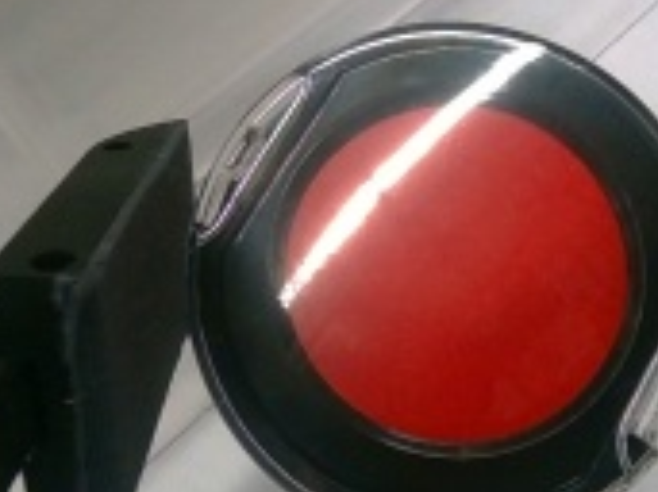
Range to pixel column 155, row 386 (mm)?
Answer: It's about 92 mm away.
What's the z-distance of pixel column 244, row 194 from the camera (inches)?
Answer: About 3.6 in.
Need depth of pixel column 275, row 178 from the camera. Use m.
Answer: Looks like 0.091 m.
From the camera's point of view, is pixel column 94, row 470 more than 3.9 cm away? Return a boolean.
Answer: true
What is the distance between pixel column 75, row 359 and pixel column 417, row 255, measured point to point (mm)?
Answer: roughly 36 mm
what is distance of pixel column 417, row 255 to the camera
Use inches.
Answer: 3.5 in.
